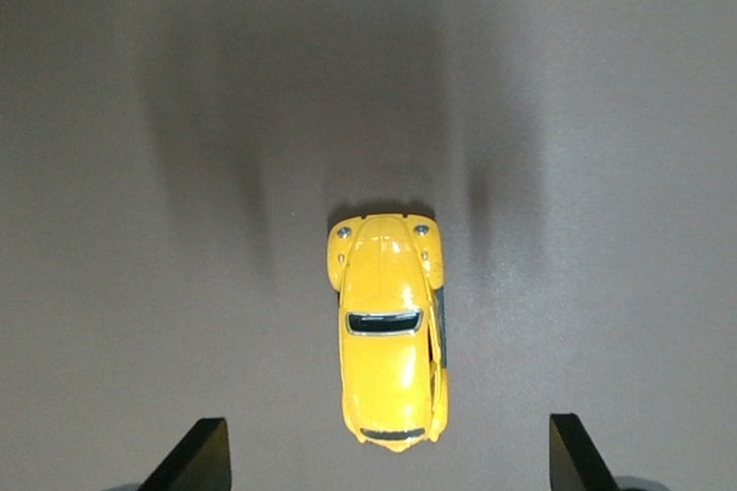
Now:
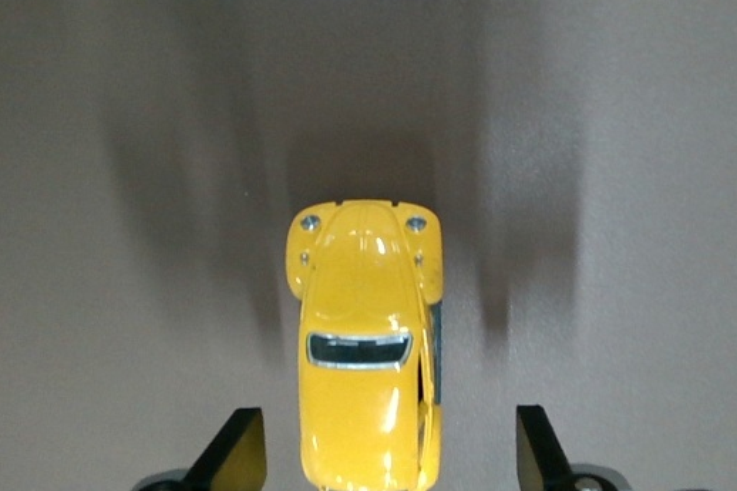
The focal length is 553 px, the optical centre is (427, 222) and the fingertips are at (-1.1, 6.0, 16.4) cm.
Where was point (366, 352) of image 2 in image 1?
[389, 324]
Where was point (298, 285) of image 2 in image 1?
[336, 279]
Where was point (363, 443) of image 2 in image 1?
[390, 393]
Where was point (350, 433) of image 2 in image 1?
[380, 386]
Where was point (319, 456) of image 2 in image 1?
[358, 406]
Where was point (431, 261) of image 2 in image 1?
[434, 256]
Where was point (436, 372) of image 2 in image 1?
[441, 340]
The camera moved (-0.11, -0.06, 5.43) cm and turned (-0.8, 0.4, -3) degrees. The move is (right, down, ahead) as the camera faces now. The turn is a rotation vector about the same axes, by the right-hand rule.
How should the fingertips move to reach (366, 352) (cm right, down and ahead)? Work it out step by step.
Same point in image 1: (389, 324)
Lens distortion: small
Corrected for the turn = (389, 324) rotated by (0.8, -0.4, 3) degrees = (380, 314)
Parallax in y = 314 - 352 = -38 px
Pixels from centre = 314 - 222 = 92 px
Depth = (focal length × move down - pixels from centre × move ahead) / parallax = (553 × (-0.06) - 92 × 5.43) / (-38) = (-33.18 - 499.56) / (-38) = -532.74 / (-38) = 14.0 cm
Right of the camera = (x - centre x) × depth / focal length = (366 - 427) × 14.0 / 553 = -1.5 cm
Down from the camera = (y - centre y) × depth / focal length = (352 - 222) × 14.0 / 553 = 3.3 cm
From the fingertips = (right, down, depth) - fingertips = (-1.5, 3.3, 14.0) - (-1.1, 6.0, 16.4) = (-0.4, -2.7, -2.4) cm
Between the fingers? no
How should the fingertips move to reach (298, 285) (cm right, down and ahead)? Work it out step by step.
Same point in image 1: (336, 279)
Lens distortion: small
Corrected for the turn = (336, 279) rotated by (0.8, -0.4, 3) degrees = (329, 266)
Parallax in x = 329 - 298 = 31 px
Pixels from centre = 329 - 427 = -98 px
Depth = (focal length × move right - pixels from centre × move ahead) / parallax = (553 × (-0.11) - (-98) × 5.43) / 31 = (-60.83 - (-532.14)) / 31 = 471.31 / 31 = 15.2 cm
Right of the camera = (x - centre x) × depth / focal length = (298 - 427) × 15.2 / 553 = -3.5 cm
Down from the camera = (y - centre y) × depth / focal length = (285 - 222) × 15.2 / 553 = 1.7 cm
From the fingertips = (right, down, depth) - fingertips = (-3.5, 1.7, 15.2) - (-1.1, 6.0, 16.4) = (-2.4, -4.3, -1.2) cm
Between the fingers? no
